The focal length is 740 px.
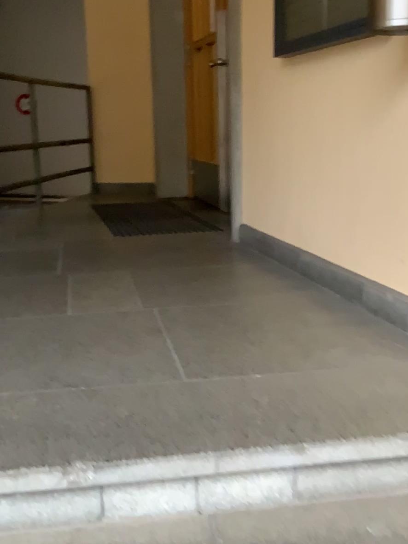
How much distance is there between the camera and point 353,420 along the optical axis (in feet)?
5.13

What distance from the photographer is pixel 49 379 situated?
6.14 feet

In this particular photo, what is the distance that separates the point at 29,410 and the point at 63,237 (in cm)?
243

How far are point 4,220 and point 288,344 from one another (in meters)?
3.09

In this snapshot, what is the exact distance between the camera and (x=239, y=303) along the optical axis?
8.48ft

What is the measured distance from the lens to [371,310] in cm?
237

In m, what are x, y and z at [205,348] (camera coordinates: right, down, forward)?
(0.00, 0.21, 2.08)

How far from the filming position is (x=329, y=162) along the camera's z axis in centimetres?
276

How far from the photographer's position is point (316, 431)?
4.99ft

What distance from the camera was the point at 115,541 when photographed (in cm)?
139

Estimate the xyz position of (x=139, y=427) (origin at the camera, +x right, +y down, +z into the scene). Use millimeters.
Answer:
(-135, 330, 1580)

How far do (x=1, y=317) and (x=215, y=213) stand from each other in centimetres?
268

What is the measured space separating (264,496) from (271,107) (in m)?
2.35

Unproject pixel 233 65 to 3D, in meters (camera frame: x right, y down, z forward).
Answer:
(0.15, -1.04, 3.71)

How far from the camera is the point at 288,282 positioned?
2.92 meters

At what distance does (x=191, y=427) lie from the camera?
5.16 ft
